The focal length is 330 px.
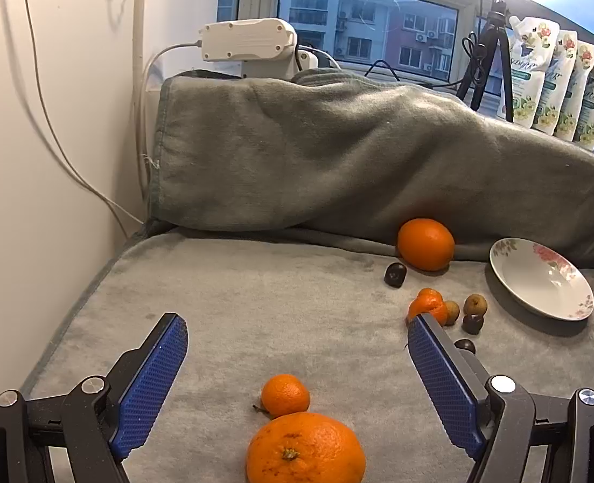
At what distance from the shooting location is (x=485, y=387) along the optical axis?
0.071 meters

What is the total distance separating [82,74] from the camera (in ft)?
0.819

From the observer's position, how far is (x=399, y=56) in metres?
0.961

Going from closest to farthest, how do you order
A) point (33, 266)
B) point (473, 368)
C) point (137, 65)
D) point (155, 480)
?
point (473, 368), point (155, 480), point (33, 266), point (137, 65)

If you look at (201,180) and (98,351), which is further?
(201,180)

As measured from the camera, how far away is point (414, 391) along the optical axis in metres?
0.253

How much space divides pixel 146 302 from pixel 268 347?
5.37 inches

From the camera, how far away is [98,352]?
248mm

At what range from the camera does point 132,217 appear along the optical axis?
1.275 ft

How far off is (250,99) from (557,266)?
1.634 ft

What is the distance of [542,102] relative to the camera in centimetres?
47.2

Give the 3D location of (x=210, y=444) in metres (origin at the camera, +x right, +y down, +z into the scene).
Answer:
(-0.062, 0.146, 0.199)

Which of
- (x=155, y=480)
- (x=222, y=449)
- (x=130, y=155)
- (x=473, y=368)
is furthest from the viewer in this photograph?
(x=130, y=155)

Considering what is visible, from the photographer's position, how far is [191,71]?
0.394 meters

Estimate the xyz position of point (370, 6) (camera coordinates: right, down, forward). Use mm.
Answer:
(246, -775, 877)

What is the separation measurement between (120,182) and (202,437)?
31.6cm

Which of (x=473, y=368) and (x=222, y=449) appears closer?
(x=473, y=368)

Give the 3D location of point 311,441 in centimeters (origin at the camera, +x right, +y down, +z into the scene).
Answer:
(0.8, 11.5, 16.6)

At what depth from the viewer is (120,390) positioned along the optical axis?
0.071 metres

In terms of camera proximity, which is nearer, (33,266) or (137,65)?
(33,266)

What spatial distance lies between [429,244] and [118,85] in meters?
0.422

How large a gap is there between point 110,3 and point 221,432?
1.393 ft

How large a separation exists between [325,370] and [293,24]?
1.070m
